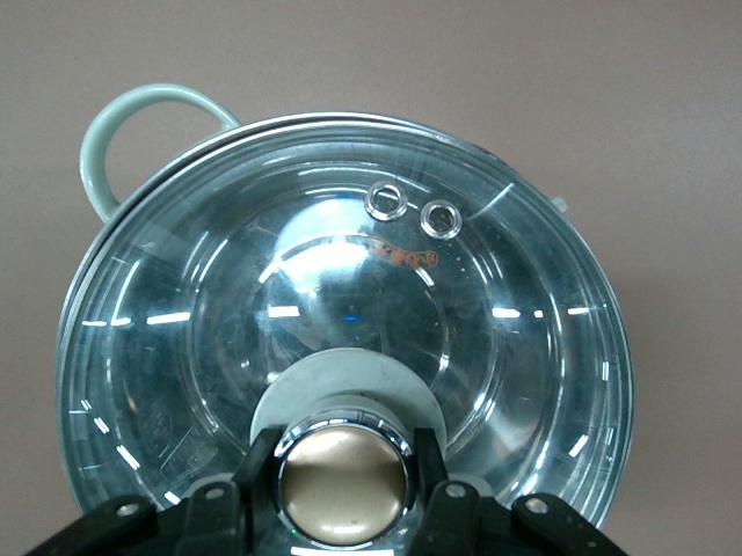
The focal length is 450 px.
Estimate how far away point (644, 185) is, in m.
0.324
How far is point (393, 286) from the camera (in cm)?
21.2
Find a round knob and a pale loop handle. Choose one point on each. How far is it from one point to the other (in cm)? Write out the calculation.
Round knob: at (344, 484), depth ≈ 13.1 cm
Pale loop handle: at (100, 137), depth ≈ 18.5 cm
Offset across the image ≈ 15.9 cm
Depth offset = 18.5 - 13.1 = 5.4 cm
Total distance = √(offset across the image² + depth offset²) = √(15.9² + 5.4²) = 16.8 cm
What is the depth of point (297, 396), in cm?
15.5
